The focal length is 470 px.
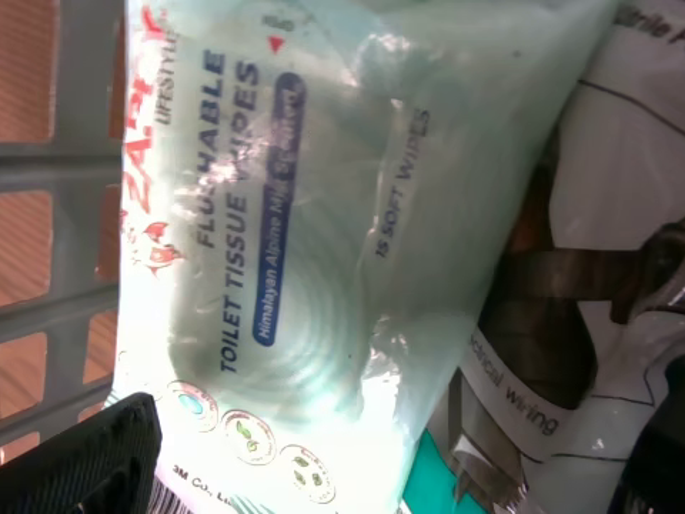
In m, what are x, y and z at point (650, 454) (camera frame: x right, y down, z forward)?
(0.047, 0.030, 0.068)

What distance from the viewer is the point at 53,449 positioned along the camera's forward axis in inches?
2.84

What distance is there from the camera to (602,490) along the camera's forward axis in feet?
0.262

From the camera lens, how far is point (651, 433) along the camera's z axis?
0.071m

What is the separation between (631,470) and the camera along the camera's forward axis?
7.2 centimetres

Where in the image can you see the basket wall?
[0, 186]

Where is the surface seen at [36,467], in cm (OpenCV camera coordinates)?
(-4.4, 3.0, 6.7)

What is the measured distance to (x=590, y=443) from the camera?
7.8 cm

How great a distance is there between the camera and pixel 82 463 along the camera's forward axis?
0.075 metres

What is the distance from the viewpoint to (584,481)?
7.9 cm

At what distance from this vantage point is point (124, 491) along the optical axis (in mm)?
88
